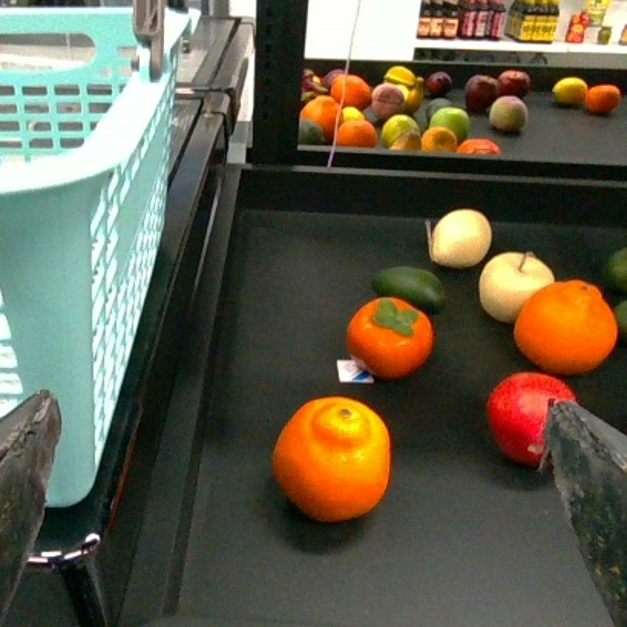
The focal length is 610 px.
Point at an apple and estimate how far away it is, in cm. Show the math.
Location: (514, 276)
Endpoints: (483, 309), (534, 256)
Span in the image = sqrt((534 - 483)^2 + (309 - 256)^2) = 74 px
True span: about 9.1 cm
Distance = focal length * true span / span in the image = 610 * 9.1 / 74 = 75.0 cm
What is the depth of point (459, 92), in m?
1.312
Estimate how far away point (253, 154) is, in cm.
93.1
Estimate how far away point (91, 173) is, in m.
0.194
